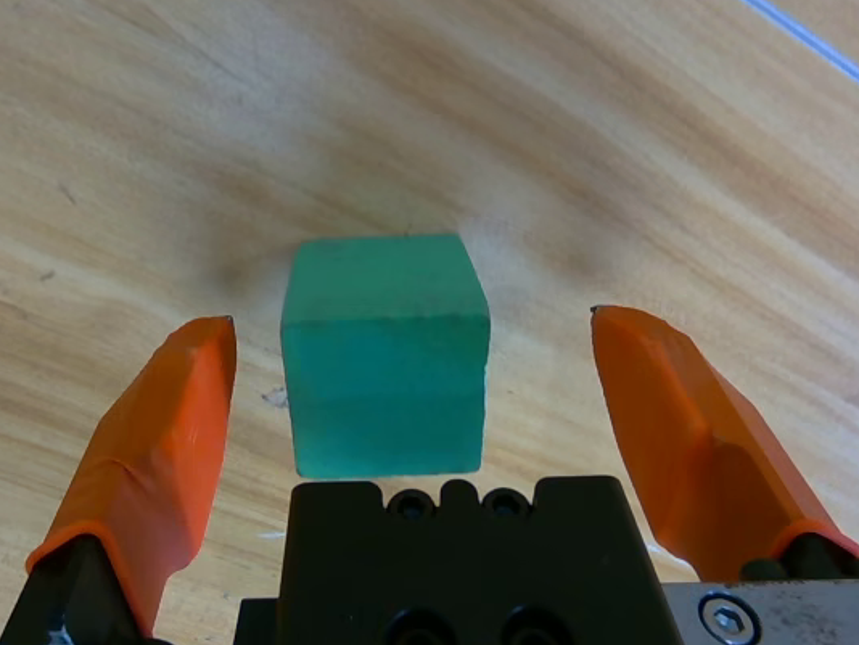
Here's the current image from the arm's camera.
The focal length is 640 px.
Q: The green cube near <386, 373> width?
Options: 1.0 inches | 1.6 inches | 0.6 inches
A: 1.6 inches
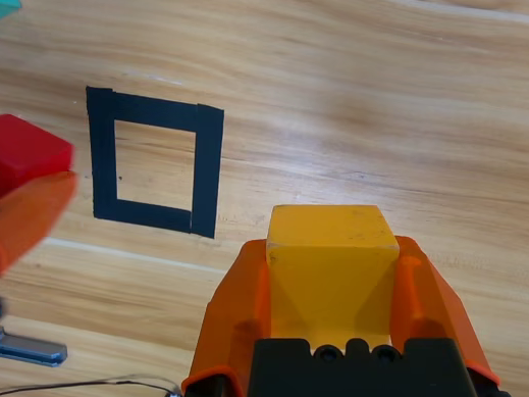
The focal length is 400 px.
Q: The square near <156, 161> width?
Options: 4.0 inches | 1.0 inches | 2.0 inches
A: 4.0 inches
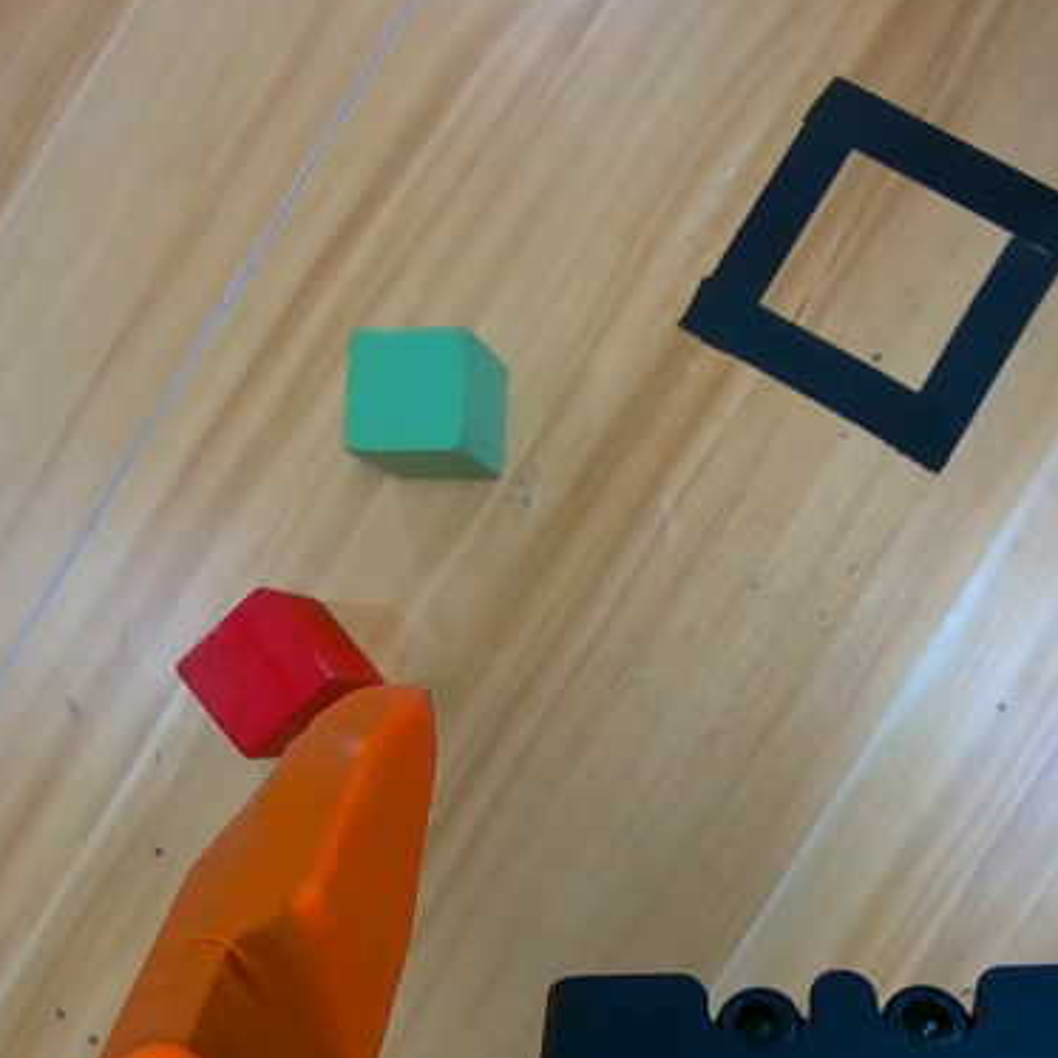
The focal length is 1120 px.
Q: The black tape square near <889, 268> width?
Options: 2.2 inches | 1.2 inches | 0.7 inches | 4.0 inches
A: 4.0 inches
